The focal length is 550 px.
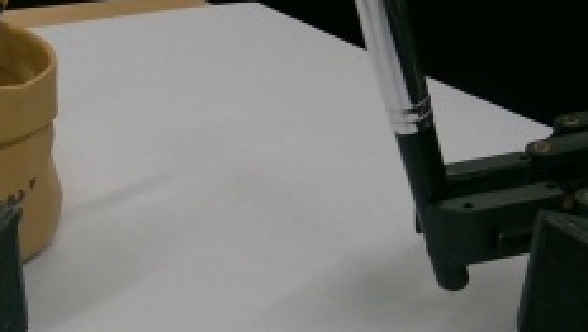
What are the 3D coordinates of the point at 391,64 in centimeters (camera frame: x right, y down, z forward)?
(2.6, -2.8, 16.0)

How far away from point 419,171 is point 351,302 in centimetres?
8.1

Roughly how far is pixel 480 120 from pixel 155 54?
0.257m

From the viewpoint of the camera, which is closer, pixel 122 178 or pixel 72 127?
pixel 122 178

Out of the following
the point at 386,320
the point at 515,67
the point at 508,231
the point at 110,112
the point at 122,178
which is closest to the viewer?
the point at 508,231

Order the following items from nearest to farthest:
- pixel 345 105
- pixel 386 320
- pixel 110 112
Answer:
1. pixel 386 320
2. pixel 110 112
3. pixel 345 105

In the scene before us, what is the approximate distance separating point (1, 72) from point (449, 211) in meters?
0.172

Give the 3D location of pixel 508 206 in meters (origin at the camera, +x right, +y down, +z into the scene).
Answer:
(0.065, 0.013, 0.180)

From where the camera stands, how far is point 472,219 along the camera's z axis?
0.594 feet

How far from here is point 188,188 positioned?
276mm

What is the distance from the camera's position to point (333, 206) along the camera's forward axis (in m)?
0.297

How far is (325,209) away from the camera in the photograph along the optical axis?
0.293m

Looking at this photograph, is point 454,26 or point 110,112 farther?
point 454,26

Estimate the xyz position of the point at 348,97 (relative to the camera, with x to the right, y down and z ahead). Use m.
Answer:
(0.040, -0.051, 0.434)

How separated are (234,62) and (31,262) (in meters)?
0.273

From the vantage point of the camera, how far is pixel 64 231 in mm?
224

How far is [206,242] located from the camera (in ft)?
0.802

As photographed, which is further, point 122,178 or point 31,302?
point 122,178

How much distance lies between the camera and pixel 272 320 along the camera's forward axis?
8.41 inches

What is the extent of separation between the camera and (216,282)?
0.733 ft

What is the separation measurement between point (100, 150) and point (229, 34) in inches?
9.64

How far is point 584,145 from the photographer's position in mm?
204

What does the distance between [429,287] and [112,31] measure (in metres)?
0.322
